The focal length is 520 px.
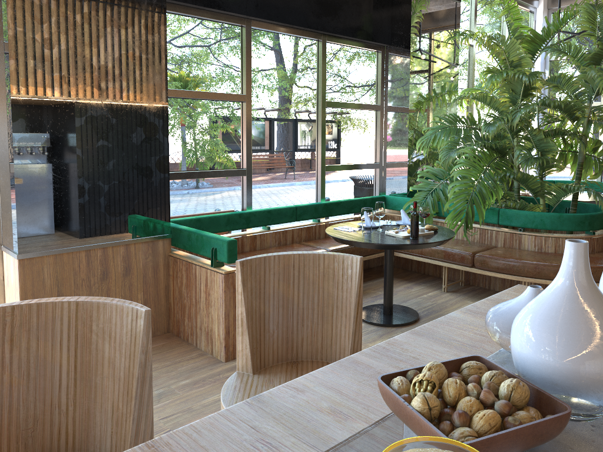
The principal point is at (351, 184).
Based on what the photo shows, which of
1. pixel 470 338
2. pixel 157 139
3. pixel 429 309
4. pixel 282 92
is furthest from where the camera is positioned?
pixel 282 92

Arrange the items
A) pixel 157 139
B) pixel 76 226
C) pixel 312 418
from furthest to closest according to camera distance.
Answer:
pixel 157 139, pixel 76 226, pixel 312 418

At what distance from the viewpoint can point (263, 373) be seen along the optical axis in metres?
1.85

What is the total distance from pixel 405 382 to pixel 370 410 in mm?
378

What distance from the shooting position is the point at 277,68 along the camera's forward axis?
522 centimetres

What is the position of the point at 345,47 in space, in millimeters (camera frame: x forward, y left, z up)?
(5885, 63, 1534)

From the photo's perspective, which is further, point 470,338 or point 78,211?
point 78,211

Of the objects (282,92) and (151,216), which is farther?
(282,92)

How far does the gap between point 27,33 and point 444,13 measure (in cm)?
464

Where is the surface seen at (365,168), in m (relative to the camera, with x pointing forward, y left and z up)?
(6.18, -0.17, 0.19)

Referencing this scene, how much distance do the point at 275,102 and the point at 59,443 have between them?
414 cm

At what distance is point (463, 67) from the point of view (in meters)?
7.63

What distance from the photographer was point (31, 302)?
1.35 meters

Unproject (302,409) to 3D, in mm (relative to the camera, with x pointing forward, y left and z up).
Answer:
(972, 89, -419)

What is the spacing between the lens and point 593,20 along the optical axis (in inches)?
207

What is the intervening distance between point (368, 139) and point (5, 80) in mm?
3825

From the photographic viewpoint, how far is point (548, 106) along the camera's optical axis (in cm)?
577

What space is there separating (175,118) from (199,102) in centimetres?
27

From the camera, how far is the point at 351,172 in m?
6.10

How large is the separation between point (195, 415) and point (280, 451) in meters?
2.35

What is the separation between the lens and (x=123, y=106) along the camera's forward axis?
12.2 feet

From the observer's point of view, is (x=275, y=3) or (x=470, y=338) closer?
(x=470, y=338)

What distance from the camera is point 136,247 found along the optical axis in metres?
3.86
